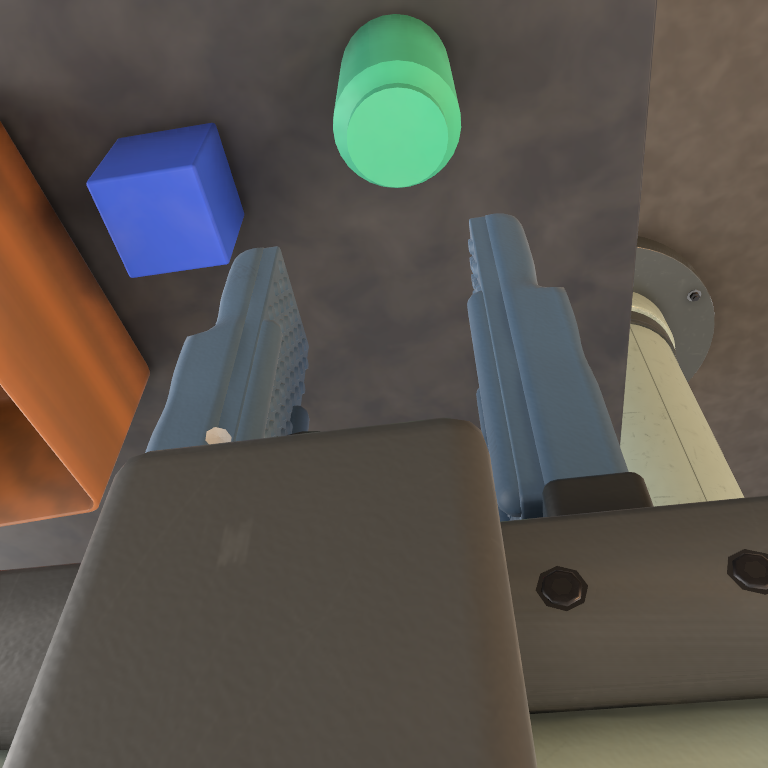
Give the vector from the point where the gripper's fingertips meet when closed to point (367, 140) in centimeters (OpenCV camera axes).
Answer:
(-0.7, -8.9, 16.2)

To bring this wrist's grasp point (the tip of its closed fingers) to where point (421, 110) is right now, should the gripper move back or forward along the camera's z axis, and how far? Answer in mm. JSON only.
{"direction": "forward", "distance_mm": 153}

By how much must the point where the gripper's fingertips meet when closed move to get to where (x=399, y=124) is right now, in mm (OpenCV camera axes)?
(7, -94, 157)

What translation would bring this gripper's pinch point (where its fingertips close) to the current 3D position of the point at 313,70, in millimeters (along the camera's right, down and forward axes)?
(-39, -151, 230)

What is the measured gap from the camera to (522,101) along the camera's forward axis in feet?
1.304

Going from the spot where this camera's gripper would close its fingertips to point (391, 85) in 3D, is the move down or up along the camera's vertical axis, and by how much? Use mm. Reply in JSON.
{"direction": "up", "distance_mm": 108}

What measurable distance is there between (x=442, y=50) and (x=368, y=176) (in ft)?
0.286

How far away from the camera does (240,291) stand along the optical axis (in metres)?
0.137

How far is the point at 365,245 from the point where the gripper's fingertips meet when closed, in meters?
0.309

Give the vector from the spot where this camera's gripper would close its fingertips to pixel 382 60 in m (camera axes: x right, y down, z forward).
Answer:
(0.000, -0.121, 0.155)

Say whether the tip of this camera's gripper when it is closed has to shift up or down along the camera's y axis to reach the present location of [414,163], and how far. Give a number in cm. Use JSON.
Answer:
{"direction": "up", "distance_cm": 8.0}

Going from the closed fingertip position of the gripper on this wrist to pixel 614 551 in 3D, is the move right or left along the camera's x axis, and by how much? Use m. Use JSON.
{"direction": "right", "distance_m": 0.023}

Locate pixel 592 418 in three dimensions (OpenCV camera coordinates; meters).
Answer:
(0.029, 0.005, 0.096)

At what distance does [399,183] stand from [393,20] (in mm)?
95

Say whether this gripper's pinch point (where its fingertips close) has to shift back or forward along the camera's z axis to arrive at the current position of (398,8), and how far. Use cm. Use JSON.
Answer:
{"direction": "forward", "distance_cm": 20.9}

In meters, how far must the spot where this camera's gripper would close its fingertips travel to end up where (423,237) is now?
0.307

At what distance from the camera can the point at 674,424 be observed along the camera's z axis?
3.545 feet

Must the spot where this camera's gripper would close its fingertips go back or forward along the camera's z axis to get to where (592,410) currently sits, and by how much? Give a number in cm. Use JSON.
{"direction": "back", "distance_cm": 5.9}

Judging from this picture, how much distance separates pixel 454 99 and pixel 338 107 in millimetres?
53

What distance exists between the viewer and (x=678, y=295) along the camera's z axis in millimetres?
1349
